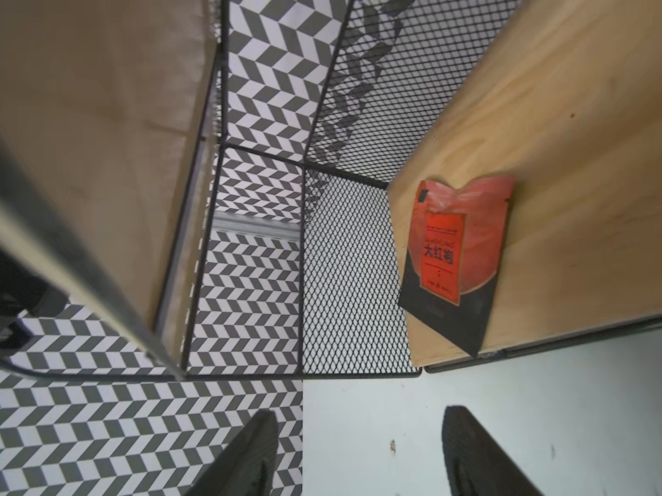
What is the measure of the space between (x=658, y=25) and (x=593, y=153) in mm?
44

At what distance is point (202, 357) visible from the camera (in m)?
0.553

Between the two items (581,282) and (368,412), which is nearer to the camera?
(581,282)

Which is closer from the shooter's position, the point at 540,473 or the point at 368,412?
the point at 540,473

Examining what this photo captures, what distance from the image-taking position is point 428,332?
0.191 meters

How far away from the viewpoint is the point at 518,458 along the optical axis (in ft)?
0.431

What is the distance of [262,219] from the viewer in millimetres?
692

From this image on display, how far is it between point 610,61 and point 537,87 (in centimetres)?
2.9

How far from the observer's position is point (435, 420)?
0.597ft

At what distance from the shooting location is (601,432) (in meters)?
0.106

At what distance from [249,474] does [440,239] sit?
6.47 inches

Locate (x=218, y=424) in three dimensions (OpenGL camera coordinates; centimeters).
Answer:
(-21.7, -31.8, -52.7)

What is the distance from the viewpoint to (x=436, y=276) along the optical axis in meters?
0.188

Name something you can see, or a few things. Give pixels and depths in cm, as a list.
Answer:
- tea bag [457, 257]: 17.3 cm

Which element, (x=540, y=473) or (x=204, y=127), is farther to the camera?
(x=204, y=127)

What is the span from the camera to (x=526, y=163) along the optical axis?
0.144 m

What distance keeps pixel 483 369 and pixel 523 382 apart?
22 millimetres

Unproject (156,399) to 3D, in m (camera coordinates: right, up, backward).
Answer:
(-0.325, -0.264, -0.509)
